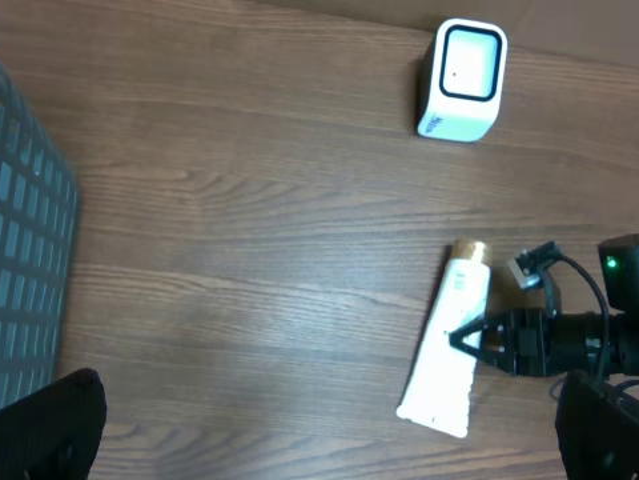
> Where along the depth axis is the surface at (571, 195), counting from the camera? Round it.
0.57 m
> The surface at (462, 152): more than 1 m from the lens or not?
No
> Depth reading at the surface at (426, 299)? Round it.
0.52 m
